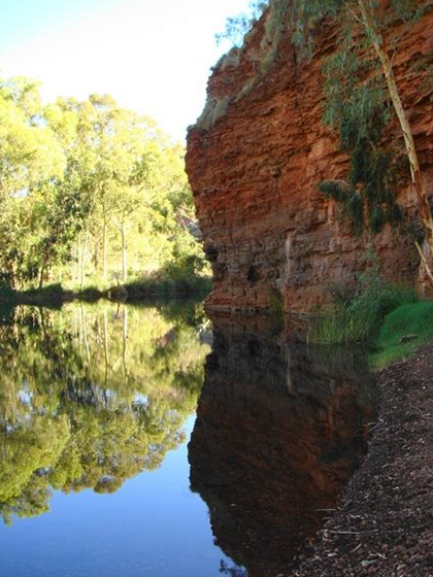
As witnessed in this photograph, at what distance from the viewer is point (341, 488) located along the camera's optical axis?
213 inches

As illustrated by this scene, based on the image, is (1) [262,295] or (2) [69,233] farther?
(2) [69,233]

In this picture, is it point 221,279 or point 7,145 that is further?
point 7,145

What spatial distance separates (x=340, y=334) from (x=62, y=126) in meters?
48.8

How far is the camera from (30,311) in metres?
35.5

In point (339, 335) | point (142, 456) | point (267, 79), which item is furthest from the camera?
point (267, 79)

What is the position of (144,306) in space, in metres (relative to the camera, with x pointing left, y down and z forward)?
(4.78, 1.20, 39.36)

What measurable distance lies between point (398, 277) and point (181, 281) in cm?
3536

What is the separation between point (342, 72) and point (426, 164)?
4112 millimetres

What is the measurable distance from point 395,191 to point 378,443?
993cm

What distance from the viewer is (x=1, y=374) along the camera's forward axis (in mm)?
12937

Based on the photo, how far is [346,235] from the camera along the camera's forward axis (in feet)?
68.4

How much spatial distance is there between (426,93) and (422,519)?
576 inches

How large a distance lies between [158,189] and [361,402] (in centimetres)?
4470

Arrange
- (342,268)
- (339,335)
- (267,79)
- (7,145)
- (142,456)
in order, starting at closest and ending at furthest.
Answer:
1. (142,456)
2. (339,335)
3. (342,268)
4. (267,79)
5. (7,145)

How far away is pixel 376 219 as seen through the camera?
1478 cm

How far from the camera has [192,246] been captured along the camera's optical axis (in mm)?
55943

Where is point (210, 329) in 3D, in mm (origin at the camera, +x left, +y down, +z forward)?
(218, 1557, 22639)

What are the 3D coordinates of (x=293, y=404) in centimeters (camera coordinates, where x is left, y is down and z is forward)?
(-118, 178, 910)

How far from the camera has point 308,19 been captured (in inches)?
607

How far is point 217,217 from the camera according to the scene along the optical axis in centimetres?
3039

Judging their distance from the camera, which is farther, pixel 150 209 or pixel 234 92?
pixel 150 209

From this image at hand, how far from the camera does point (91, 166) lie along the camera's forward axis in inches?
1818
